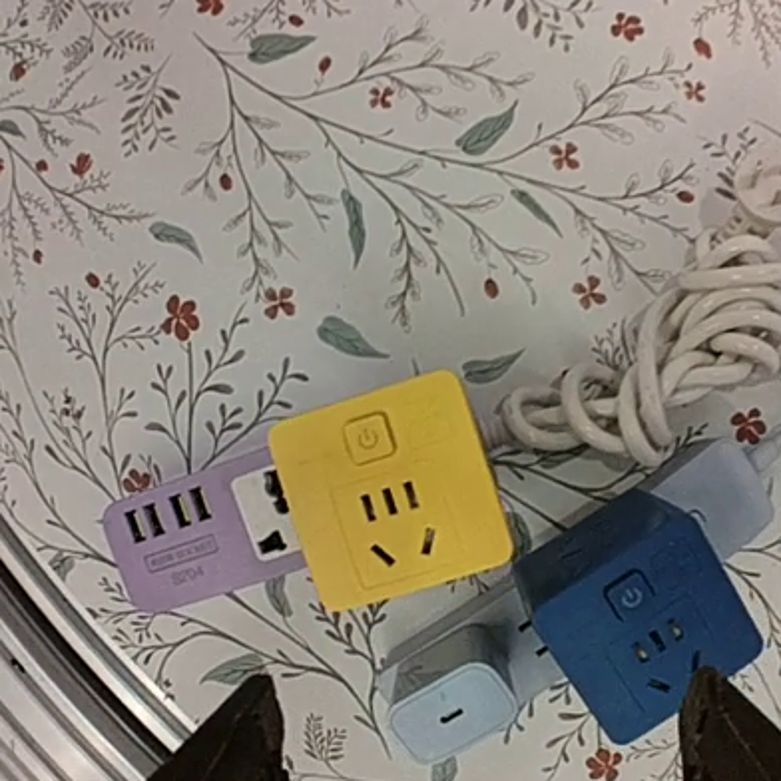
<question>If I put my fingers on the right side of the yellow cube socket, from the camera's view, are they between the yellow cube socket and the plug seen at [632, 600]? Format: JSON</question>
<answer>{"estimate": "yes"}</answer>
<question>Nudging the plug so it sits nearer the image's vertical centre line means moving it which way, left or right? Format: JSON</question>
<answer>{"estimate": "left"}</answer>
<question>For someone standing across from the camera and looking straight back at it, is the yellow cube socket to the right or left of the purple power strip? Format: JSON</question>
<answer>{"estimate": "left"}</answer>
